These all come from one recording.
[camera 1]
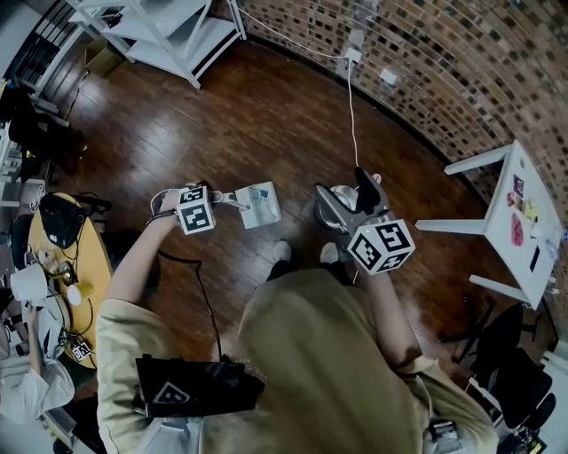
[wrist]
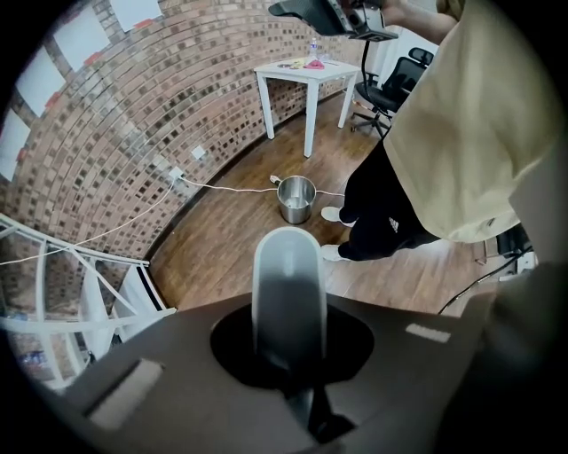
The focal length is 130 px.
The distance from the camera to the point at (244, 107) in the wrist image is 93.3 cm.
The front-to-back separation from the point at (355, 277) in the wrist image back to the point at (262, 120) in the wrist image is 27.3 cm.
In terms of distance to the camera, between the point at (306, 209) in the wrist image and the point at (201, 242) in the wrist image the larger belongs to the point at (201, 242) in the wrist image.
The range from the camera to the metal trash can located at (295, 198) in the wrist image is 106.5 cm.
